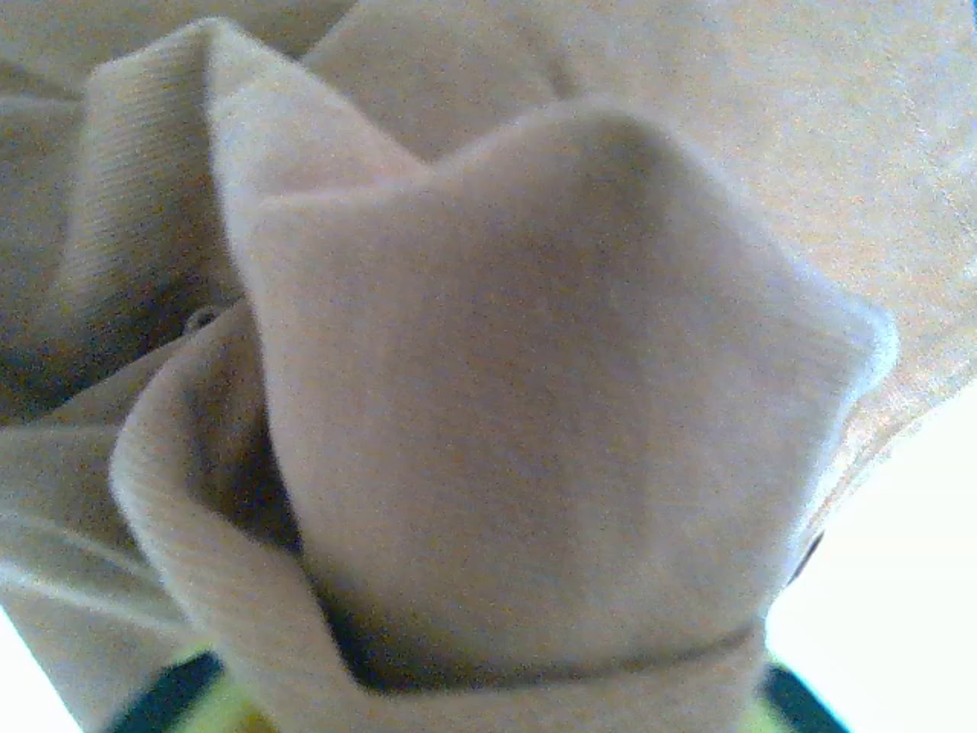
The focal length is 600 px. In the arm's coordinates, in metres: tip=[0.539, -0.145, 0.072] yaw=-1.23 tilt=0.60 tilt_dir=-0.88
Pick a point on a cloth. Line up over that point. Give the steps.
Cloth: pixel (521, 416)
Going straight down, the gripper lands at: (354, 467)
Gap right in the picture ≈ -0.002 m
Gap up in the picture ≈ 0.034 m
Picture right, in the arm's axes = (cos(yaw), sin(yaw)) = (cos(-1.23), sin(-1.23)) = (0.334, -0.942)
Picture up, in the arm's axes = (-sin(yaw), cos(yaw)) = (0.942, 0.334)
Move = gap right · picture right + gap up · picture up = -0.002 · (0.334, -0.942) + 0.034 · (0.942, 0.334) = (0.031, 0.013) m
Target = tip + move = (0.539, -0.145) + (0.031, 0.013) = (0.570, -0.132) m
Distance to move = √(0.031² + 0.013²) = 0.034 m
Already lined up (within 0.02 m)? 0.034 ≥ 0.02, so no
